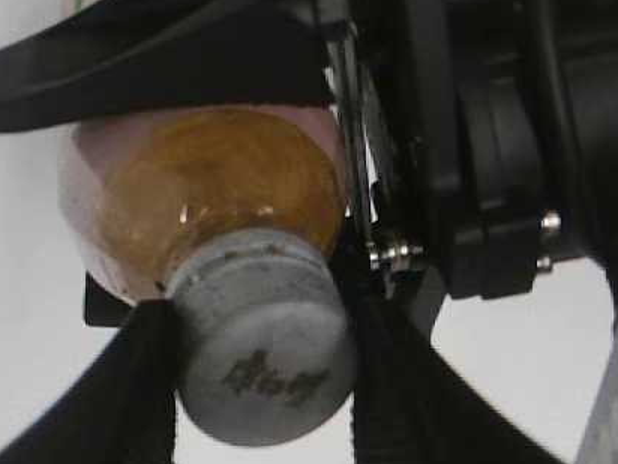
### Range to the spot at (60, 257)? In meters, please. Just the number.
0.338

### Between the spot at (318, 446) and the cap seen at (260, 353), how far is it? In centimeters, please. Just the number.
37.3

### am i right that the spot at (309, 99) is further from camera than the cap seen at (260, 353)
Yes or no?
Yes

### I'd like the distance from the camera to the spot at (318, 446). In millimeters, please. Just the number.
460

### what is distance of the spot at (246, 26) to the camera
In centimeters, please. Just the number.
12.4

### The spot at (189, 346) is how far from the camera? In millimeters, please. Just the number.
105

